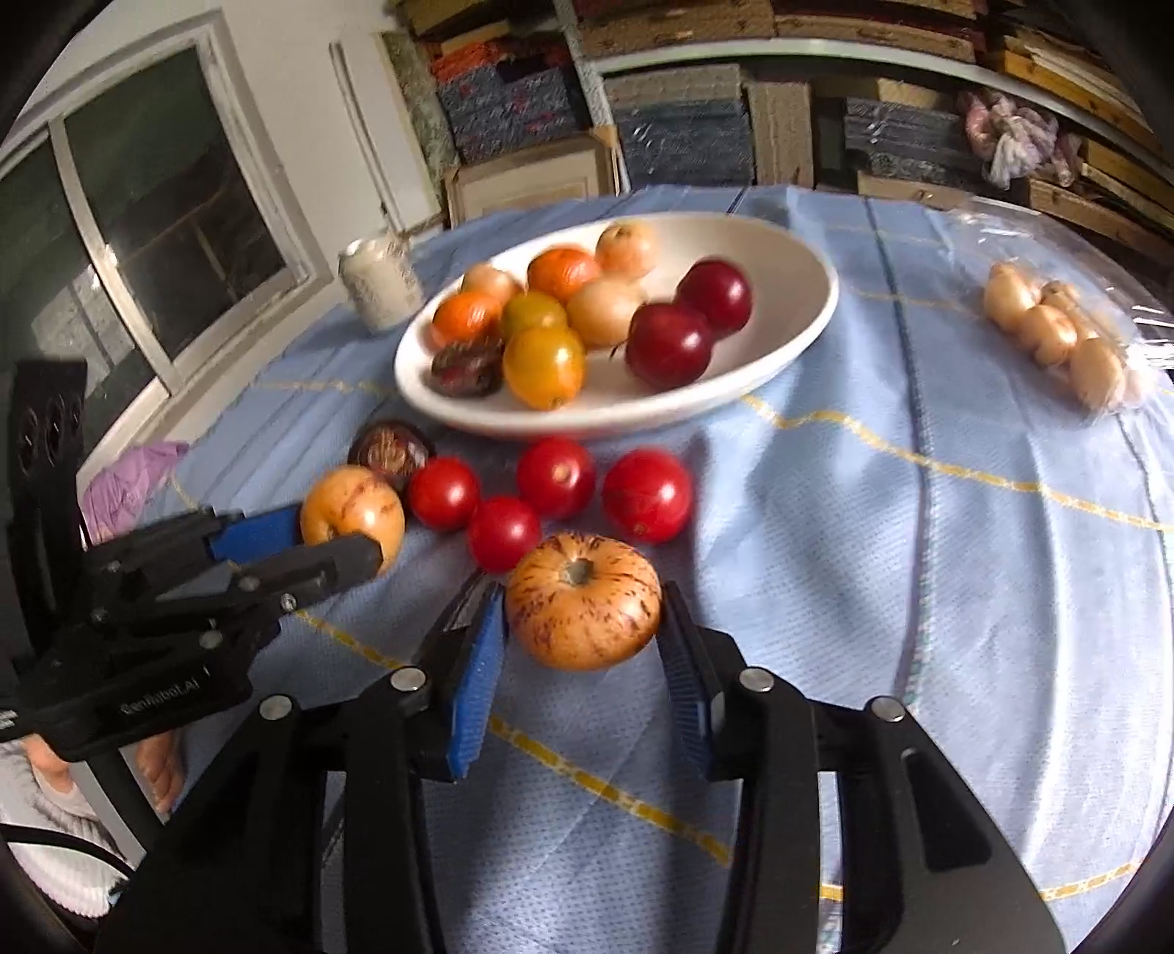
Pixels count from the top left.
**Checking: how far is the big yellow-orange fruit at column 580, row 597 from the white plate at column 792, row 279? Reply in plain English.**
223mm or so.

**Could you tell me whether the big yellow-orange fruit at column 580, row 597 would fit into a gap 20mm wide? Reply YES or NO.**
NO.

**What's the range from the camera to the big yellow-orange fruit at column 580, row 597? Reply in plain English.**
I'd say 104mm.

